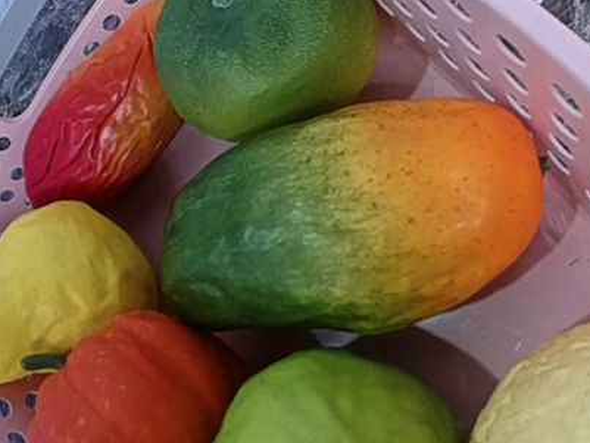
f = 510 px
distance from the green-orange mango near [352, 212] to the yellow pear near [43, 289] (cm) = 11.4
camera-to-green-orange mango near [352, 212] distance (cm) = 11.6
the pink basket near [587, 94] distance from lens (cm) = 7.0
which farther point [353, 206] vs point [386, 94] = point [386, 94]
